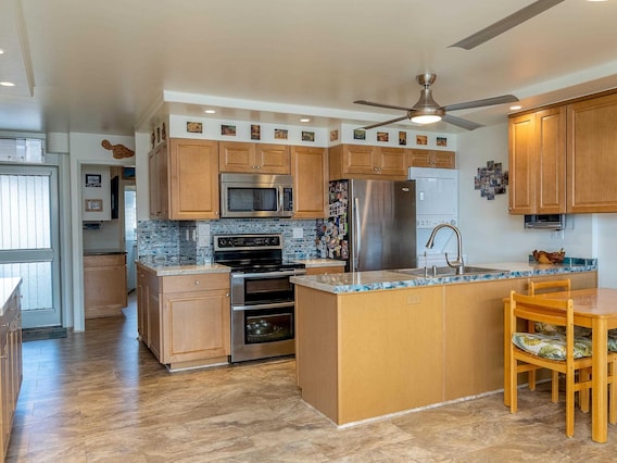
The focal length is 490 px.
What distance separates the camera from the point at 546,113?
13.5 feet

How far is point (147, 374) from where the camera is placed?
4255 mm

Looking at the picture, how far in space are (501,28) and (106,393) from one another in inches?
142

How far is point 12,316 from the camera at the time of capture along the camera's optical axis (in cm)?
310

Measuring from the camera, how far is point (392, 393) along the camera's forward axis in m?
3.22

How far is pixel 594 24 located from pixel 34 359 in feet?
17.6

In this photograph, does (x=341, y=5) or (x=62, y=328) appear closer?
(x=341, y=5)

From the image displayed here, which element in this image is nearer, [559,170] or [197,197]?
[559,170]

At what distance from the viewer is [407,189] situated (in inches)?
210

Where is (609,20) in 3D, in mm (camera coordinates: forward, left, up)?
(2741, -1695, 1188)

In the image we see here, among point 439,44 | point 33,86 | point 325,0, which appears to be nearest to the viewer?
point 325,0

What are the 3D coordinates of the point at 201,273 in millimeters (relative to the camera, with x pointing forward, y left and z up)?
(4372, 952, -372)

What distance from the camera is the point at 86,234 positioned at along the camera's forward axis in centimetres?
799

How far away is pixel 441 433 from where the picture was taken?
9.76 feet

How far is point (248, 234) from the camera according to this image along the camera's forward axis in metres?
5.17

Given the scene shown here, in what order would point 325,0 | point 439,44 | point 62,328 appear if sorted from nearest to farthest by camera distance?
1. point 325,0
2. point 439,44
3. point 62,328

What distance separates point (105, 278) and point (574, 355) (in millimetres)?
6208

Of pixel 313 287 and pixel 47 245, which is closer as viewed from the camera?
pixel 313 287

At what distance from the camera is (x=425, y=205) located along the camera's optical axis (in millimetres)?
5473

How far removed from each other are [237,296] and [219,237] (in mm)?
776

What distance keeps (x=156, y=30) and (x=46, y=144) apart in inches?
154

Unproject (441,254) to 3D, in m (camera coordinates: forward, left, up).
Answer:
(5.63, -1.53, -0.27)

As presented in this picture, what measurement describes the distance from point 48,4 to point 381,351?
2716mm
